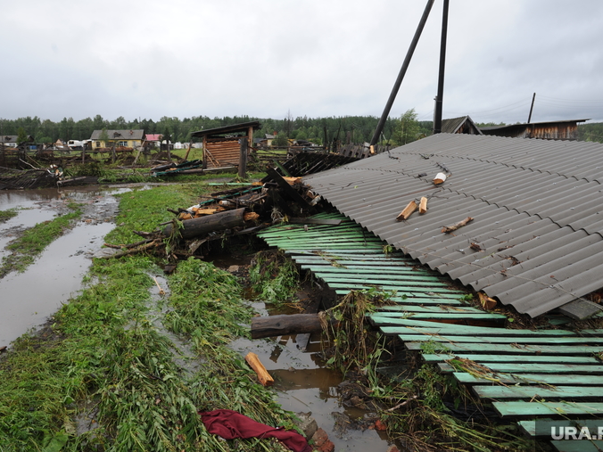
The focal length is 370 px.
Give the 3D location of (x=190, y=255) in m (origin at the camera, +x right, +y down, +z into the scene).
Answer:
(-2.69, 0.71, 9.02)

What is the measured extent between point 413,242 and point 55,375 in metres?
5.23

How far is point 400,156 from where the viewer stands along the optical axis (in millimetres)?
12742

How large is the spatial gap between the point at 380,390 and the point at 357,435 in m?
0.56

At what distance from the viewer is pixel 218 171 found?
27.6 m

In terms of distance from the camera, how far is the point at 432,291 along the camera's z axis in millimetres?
4922

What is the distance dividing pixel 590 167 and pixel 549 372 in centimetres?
589

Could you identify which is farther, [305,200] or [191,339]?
[305,200]

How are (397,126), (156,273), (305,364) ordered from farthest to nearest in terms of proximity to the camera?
(397,126) → (156,273) → (305,364)

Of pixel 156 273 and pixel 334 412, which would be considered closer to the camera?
pixel 334 412

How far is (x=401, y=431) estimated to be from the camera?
3.70m

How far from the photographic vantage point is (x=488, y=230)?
5.70 m

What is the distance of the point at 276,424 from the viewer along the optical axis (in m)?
3.76

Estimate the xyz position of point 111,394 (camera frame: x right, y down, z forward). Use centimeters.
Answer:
(-202, 178, 395)

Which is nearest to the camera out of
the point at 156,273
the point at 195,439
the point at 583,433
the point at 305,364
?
the point at 583,433

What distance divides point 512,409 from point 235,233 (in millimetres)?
7284

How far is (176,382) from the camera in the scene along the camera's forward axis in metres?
4.20

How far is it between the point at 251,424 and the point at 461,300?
2873 millimetres

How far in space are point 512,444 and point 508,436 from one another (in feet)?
0.46

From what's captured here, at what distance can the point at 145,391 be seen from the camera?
3.98 m

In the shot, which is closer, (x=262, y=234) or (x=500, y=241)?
(x=500, y=241)

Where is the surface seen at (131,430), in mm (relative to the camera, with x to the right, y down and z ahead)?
(-1572, 1888, 3448)

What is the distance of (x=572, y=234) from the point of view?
5.02 m
